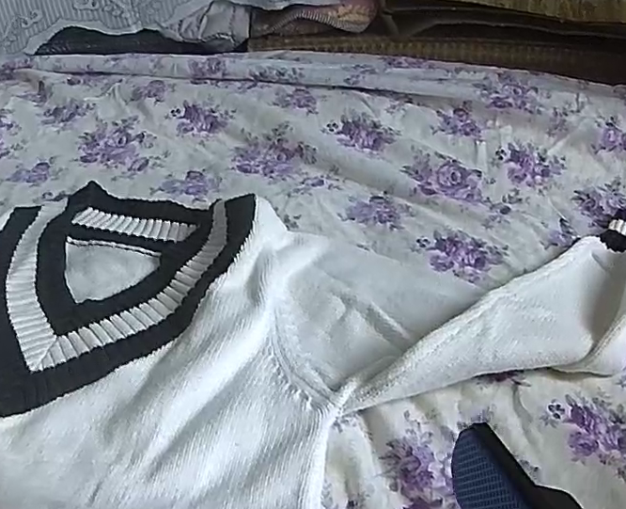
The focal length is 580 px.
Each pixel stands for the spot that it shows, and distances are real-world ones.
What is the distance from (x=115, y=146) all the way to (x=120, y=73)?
135mm

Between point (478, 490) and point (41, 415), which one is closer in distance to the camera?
point (478, 490)

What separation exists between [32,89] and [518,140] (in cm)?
54.5

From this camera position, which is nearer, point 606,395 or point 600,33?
point 606,395

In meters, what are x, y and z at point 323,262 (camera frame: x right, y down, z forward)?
(0.007, 0.006, 0.382)

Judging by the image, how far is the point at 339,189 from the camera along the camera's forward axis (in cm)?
47.3

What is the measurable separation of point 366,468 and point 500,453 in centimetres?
17.9

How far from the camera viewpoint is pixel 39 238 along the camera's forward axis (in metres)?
0.397

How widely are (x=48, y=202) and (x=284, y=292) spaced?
242 millimetres

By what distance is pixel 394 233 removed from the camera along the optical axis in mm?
421

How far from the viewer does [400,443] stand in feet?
0.889

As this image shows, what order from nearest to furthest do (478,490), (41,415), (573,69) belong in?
(478,490) < (41,415) < (573,69)

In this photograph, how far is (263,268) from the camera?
354 millimetres

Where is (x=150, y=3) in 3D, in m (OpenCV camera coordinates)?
(-0.206, -0.337, 0.699)

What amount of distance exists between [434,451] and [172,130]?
0.394 meters

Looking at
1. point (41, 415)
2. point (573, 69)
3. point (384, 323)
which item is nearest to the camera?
point (41, 415)

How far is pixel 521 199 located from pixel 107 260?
0.325 meters

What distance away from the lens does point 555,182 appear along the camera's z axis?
47.3 cm

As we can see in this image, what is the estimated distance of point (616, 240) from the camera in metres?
0.408

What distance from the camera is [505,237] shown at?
41.4 cm

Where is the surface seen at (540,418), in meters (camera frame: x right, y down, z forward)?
(0.121, 0.083, 0.277)

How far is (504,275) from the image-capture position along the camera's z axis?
1.253ft
